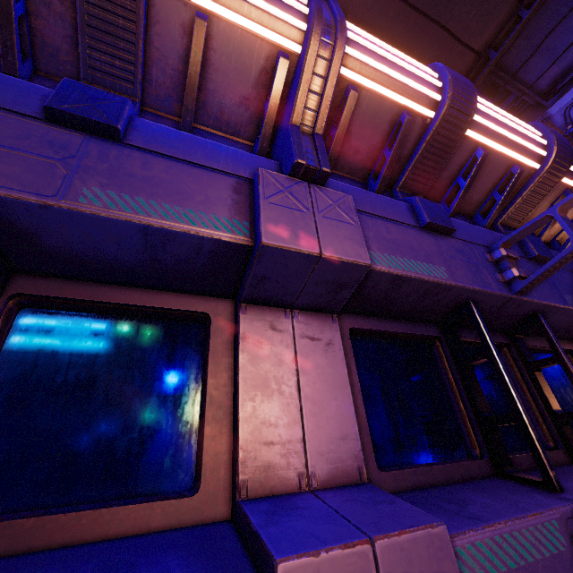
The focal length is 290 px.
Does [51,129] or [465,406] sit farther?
[465,406]

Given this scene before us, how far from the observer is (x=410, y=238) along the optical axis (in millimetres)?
2801

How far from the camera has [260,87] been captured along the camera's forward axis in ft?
8.34

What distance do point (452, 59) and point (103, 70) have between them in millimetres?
6816

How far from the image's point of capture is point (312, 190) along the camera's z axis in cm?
233

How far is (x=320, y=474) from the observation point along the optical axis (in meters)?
1.77

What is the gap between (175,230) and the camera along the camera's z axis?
1.79 m

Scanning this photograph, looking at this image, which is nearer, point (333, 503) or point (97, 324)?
point (333, 503)

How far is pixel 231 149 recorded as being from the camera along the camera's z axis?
7.80 feet

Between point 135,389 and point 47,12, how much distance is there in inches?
106

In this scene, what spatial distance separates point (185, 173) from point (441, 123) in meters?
2.66

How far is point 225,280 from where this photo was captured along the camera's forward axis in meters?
2.14

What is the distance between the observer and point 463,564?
1429 millimetres

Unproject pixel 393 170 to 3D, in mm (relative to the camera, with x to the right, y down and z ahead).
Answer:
(1236, -1340, 3311)

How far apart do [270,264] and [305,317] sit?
2.02 ft

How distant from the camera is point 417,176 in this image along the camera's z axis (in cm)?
333

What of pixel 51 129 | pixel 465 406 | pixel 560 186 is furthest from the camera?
pixel 560 186

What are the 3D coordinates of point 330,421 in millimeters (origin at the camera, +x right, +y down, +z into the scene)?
(305, 929, 1975)

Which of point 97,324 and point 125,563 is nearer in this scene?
point 125,563

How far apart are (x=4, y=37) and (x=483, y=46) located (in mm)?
7738

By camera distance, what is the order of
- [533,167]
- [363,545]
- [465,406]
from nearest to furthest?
[363,545] < [465,406] < [533,167]

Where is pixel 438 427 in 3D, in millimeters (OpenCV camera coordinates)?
(1411, 1311, 2664)

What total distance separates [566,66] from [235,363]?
13.6 m
